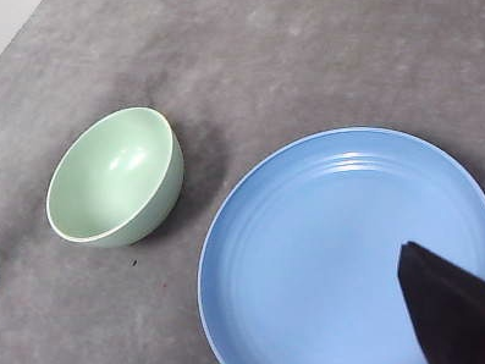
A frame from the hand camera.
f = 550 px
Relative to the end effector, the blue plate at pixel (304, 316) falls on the right.
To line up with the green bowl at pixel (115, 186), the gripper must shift left.
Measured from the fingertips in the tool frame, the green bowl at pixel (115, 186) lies 7.9 cm left, 17.4 cm down and 37.6 cm forward.
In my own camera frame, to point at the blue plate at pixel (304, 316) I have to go down.
